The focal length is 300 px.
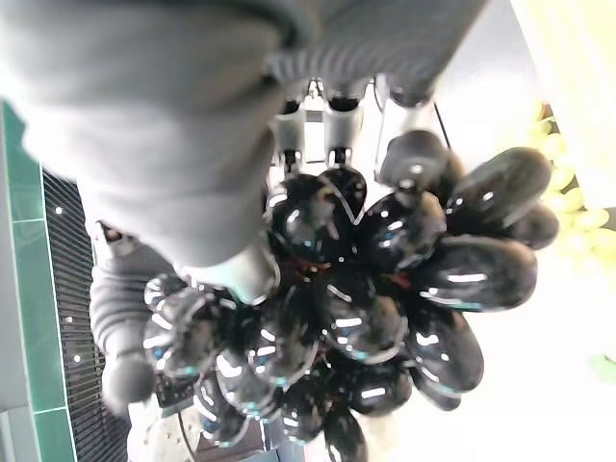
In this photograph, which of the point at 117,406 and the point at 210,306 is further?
the point at 117,406

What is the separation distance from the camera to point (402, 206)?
0.269 ft

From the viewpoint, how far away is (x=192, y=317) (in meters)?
0.080

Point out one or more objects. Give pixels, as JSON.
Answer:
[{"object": "black grapes", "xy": [385, 289]}]

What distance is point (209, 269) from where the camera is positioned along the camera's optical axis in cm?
6.9

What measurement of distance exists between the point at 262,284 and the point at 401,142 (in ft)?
0.198

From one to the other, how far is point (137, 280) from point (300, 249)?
0.465ft

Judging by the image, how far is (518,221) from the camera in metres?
0.089

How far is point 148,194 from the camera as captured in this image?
48 millimetres

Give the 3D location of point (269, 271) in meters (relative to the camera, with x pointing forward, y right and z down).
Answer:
(0.078, -0.006, 0.007)

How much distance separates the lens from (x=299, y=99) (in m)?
0.115

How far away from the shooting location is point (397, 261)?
0.264 ft

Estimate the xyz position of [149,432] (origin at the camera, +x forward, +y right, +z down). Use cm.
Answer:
(22.3, -10.5, 13.7)

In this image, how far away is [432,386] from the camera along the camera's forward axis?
8.9cm

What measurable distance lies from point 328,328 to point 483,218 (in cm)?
5.4

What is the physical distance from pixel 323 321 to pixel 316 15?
6.6 centimetres

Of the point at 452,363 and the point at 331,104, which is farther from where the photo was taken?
the point at 331,104

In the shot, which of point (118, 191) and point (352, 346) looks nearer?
point (118, 191)
